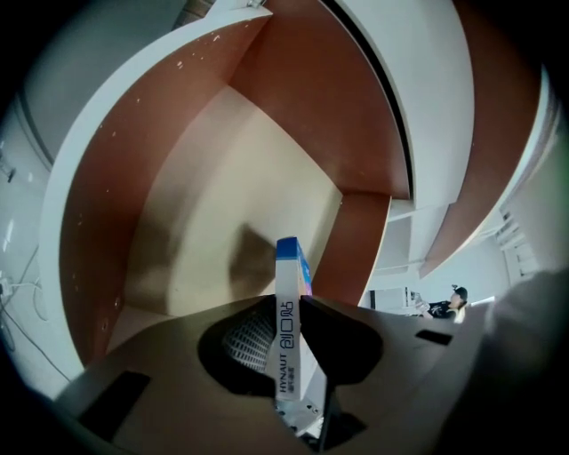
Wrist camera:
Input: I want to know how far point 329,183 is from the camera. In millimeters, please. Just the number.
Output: 245
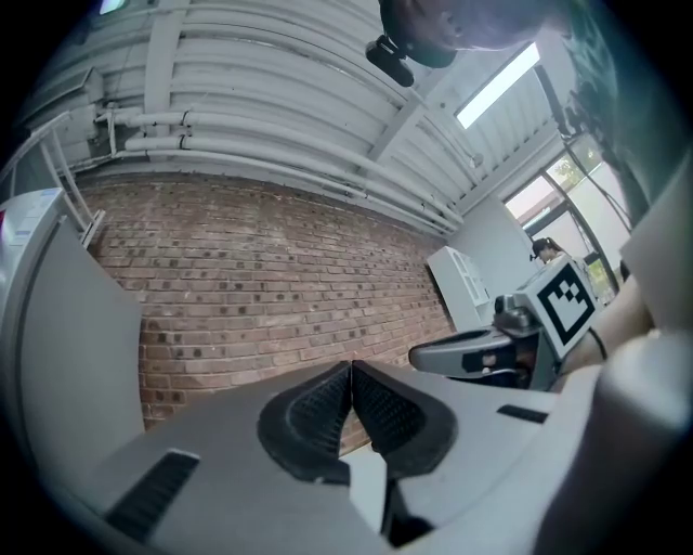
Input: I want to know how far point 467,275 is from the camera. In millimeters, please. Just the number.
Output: 1426
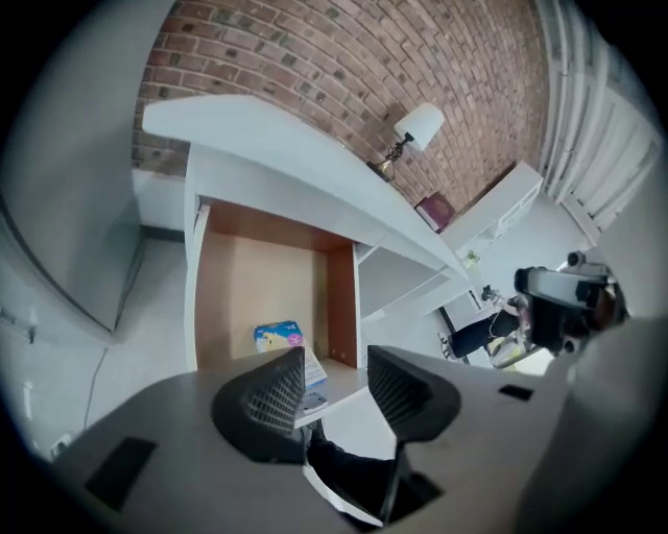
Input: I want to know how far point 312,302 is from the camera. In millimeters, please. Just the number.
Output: 371
